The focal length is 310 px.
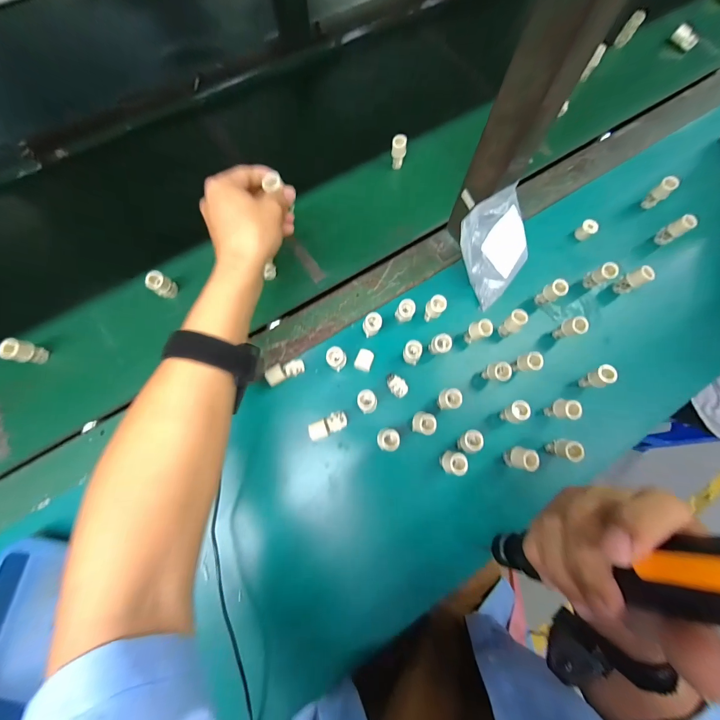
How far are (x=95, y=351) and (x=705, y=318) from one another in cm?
77.2

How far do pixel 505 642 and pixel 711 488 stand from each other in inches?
46.41

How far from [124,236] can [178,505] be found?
0.73m

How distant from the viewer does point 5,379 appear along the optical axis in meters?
0.37

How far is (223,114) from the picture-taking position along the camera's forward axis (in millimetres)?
548

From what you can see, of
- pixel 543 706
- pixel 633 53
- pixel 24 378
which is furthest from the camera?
pixel 633 53

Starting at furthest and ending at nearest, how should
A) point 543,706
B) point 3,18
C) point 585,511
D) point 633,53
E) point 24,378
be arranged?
point 633,53 → point 3,18 → point 24,378 → point 543,706 → point 585,511

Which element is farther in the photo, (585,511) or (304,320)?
(304,320)

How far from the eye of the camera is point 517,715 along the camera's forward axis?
0.854 feet

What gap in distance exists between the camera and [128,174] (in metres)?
0.63

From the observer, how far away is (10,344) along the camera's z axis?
0.34m

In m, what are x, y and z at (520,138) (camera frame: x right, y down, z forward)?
(0.138, -0.191, 0.265)

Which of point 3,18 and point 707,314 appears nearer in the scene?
point 707,314

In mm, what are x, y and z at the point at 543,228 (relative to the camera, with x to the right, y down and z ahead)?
(258, -184, 432)

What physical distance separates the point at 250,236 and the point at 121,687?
27.4 cm

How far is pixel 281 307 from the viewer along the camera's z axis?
42.1cm

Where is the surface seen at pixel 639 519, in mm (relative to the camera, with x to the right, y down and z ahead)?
(123, 70, 135)

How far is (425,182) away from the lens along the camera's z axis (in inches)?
19.62

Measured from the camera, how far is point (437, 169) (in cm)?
49.8

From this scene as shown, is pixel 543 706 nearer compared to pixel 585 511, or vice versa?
pixel 585 511

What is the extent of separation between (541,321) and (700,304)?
19.8cm

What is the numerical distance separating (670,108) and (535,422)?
21.96 inches

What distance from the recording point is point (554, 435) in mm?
361
